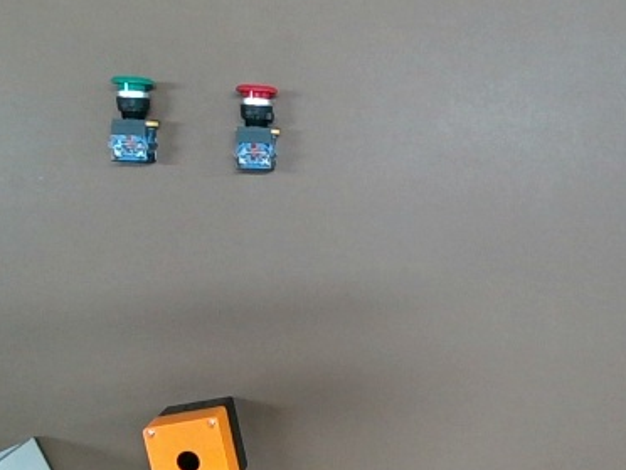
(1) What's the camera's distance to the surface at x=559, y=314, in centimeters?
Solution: 63.0 cm
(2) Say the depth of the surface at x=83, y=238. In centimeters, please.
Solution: 68.2 cm
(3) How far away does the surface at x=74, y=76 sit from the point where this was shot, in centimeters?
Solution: 67.2 cm
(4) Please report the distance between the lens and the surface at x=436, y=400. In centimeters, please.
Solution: 65.1 cm
